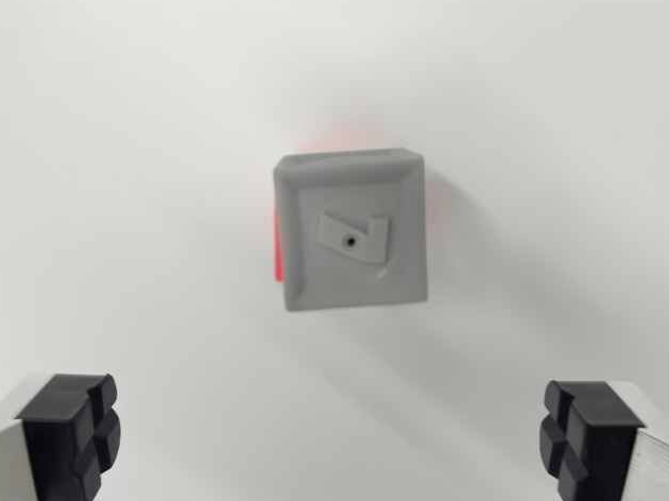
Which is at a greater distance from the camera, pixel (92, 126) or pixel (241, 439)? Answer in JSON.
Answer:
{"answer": "pixel (241, 439)"}
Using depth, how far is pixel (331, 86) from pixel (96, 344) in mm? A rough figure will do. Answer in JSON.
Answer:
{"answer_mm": 201}
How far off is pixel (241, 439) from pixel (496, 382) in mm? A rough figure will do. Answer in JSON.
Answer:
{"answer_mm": 160}
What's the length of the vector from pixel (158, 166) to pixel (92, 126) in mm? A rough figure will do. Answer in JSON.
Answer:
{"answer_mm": 38}
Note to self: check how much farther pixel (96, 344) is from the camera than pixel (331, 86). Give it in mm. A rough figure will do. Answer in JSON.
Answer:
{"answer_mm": 42}
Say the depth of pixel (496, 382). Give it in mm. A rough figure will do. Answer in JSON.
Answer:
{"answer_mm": 322}
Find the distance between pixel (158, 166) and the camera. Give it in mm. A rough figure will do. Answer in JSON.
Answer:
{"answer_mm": 290}
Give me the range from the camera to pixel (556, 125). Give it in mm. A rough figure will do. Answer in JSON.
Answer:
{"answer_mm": 281}
